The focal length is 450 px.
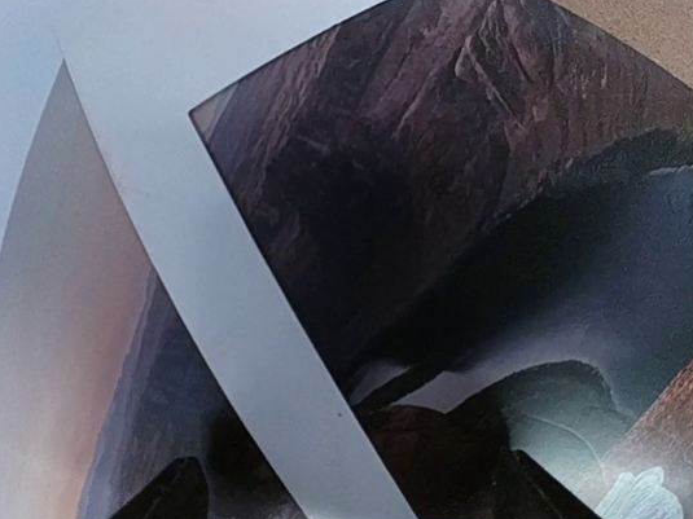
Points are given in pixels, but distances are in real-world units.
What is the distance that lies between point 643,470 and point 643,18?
11.8 cm

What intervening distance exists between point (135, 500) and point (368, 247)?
7.0 centimetres

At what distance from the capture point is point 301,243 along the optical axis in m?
0.096

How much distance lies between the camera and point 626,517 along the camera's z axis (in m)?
0.094

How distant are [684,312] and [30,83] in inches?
7.35

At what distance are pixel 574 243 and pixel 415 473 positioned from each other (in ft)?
0.213

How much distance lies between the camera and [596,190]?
89 mm

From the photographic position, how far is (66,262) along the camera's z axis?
3.97 inches

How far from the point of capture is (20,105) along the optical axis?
0.324ft

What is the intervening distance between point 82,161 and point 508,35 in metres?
0.108

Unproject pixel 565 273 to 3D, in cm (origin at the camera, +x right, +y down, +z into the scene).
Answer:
(4.9, 0.3, 9.1)

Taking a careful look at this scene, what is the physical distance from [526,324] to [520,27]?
0.068 metres

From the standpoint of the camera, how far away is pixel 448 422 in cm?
9.6

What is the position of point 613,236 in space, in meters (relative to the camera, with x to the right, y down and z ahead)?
(0.061, -0.005, 0.089)

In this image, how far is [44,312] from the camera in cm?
10.3

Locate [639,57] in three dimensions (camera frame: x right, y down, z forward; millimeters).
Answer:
(72, -49, 85)

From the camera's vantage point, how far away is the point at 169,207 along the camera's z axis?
97 mm

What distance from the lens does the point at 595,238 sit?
0.090m
